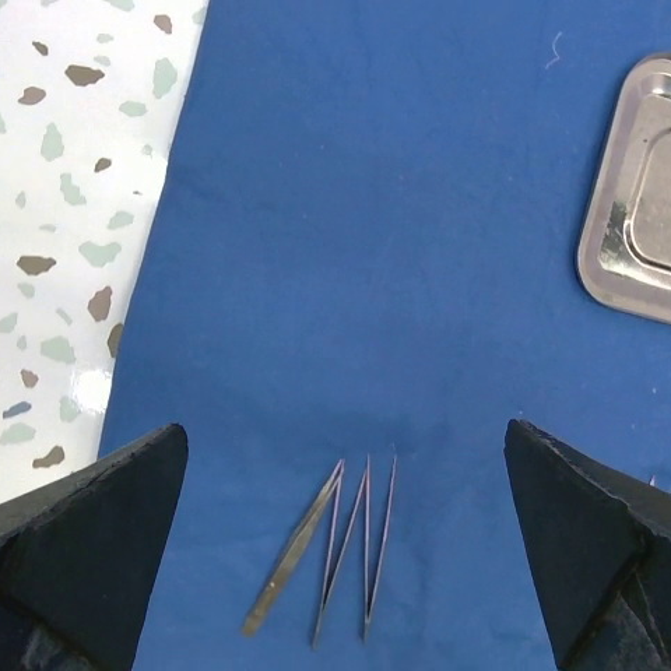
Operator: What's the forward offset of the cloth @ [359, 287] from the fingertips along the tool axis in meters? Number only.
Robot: 0.164
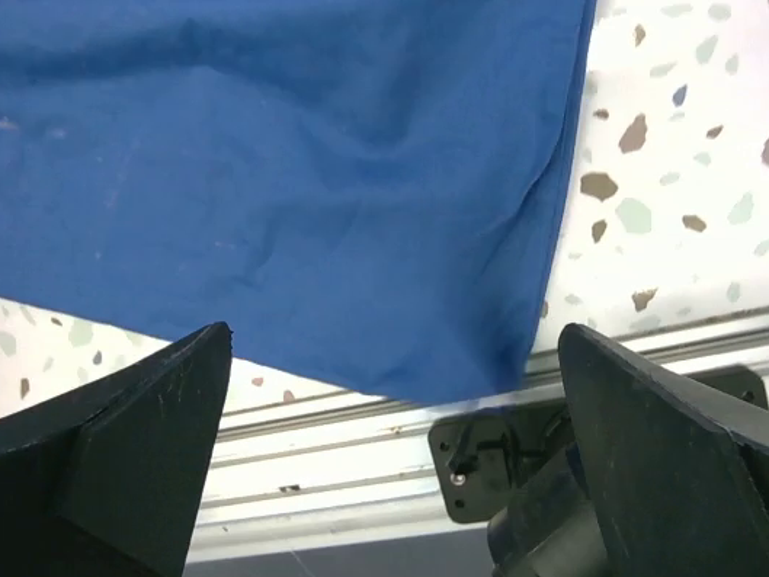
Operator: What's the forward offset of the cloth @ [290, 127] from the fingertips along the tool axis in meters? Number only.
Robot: 0.222
